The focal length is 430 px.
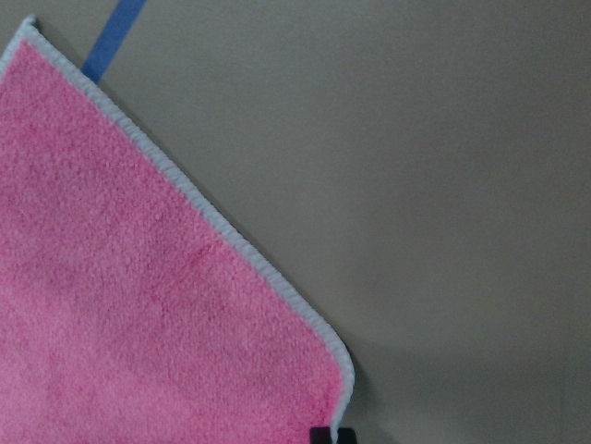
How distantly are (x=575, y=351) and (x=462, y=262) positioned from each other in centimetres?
5.2

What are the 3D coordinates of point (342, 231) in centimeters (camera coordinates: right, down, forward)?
(1.9, 0.4, 17.2)

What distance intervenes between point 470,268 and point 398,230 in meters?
0.030

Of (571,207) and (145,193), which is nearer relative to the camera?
(571,207)

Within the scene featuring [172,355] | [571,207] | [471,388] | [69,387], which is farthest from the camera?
[69,387]

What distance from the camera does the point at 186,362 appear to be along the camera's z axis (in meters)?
0.197

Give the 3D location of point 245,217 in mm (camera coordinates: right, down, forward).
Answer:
(-21, -2, 182)

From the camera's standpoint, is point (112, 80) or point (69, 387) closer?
point (112, 80)

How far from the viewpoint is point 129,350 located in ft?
0.669

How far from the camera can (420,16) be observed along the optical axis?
150mm

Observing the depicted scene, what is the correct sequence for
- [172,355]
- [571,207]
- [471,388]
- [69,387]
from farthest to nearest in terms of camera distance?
1. [69,387]
2. [172,355]
3. [471,388]
4. [571,207]

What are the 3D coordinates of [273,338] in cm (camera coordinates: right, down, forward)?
(-0.9, 5.0, 18.4)

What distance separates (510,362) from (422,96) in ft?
0.349

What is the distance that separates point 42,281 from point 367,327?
16.0 centimetres

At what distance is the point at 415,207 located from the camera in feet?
0.535

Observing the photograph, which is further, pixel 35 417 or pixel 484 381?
pixel 35 417

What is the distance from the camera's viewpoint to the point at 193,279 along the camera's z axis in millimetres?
190

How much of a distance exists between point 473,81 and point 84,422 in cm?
23.9

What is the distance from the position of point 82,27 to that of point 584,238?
21.5cm

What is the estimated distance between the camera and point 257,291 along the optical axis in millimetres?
182

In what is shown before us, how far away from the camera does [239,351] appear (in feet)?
0.619

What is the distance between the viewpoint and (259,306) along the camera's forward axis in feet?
0.600

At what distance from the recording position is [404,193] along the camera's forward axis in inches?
6.41
